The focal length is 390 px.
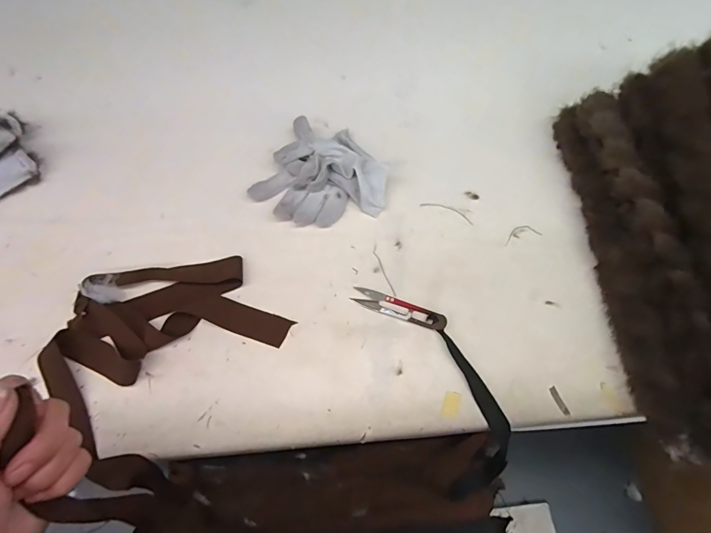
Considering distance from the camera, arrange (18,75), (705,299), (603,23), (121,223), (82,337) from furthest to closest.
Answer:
(603,23) > (18,75) > (121,223) > (82,337) > (705,299)

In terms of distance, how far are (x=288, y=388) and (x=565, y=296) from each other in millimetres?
307

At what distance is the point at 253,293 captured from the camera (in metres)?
0.423

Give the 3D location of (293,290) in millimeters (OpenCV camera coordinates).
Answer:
(-67, 26, 423)

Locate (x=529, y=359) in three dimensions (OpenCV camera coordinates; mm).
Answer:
(174, 93, 392)

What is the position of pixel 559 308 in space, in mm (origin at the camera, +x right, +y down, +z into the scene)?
(216, 45, 416)

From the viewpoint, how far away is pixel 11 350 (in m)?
0.391

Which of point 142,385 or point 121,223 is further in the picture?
point 121,223

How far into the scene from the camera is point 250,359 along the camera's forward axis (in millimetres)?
388

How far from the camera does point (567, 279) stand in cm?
43.2

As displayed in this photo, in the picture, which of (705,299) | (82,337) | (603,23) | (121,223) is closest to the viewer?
(705,299)

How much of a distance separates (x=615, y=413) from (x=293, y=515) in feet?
1.080

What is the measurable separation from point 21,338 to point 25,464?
0.727 ft

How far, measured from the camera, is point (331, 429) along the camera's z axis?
36.0cm

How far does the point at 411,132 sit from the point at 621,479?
1069 mm

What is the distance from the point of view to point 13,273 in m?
0.438

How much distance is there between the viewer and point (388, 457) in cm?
43.0

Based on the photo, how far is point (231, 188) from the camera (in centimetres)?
48.8

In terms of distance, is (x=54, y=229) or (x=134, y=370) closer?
(x=134, y=370)

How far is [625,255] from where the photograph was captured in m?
0.409

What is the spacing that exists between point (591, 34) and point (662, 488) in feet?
3.430

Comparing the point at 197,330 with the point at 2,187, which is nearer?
the point at 197,330

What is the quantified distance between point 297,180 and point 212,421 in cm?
27.9
